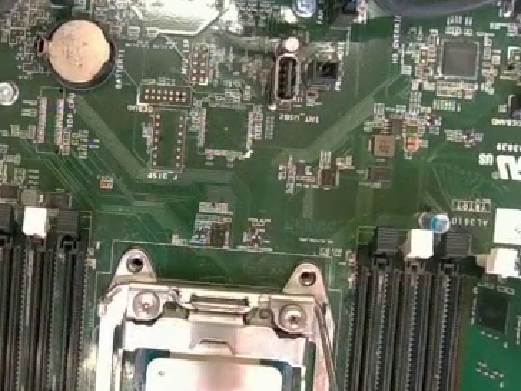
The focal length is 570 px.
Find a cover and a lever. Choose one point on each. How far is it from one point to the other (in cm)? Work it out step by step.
Cover: pixel (211, 308), depth ≈ 17.9 cm
Lever: pixel (332, 375), depth ≈ 18.2 cm
Offset in the image plane ≈ 4.5 cm
Depth offset = 18.2 - 17.9 = 0.3 cm
Distance = √(offset in the image plane² + depth offset²) = √(4.5² + 0.3²) = 4.5 cm
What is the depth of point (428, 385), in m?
0.18
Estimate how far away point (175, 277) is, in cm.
18.5
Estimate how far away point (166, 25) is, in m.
0.18
